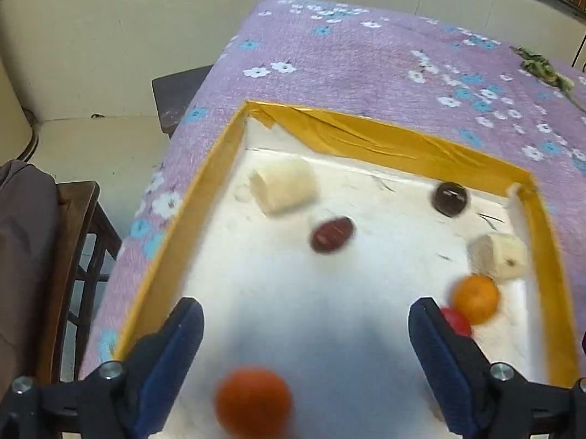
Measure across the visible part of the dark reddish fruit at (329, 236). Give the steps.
Real size ≈ 2.9 cm
Endpoints: (310, 244), (354, 226)
Size in the image = sqrt((354 - 310)^2 + (244 - 226)^2) = 48 px
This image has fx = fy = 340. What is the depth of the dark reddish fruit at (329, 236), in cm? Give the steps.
Depth = focal length * real size / size in the image = 340 * 2.9 / 48 = 20.5 cm
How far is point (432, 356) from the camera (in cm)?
8.7
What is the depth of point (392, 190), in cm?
24.2
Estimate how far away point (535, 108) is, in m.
0.365
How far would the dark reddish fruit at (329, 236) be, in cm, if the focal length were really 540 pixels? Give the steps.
Depth = focal length * real size / size in the image = 540 * 2.9 / 48 = 32.6 cm
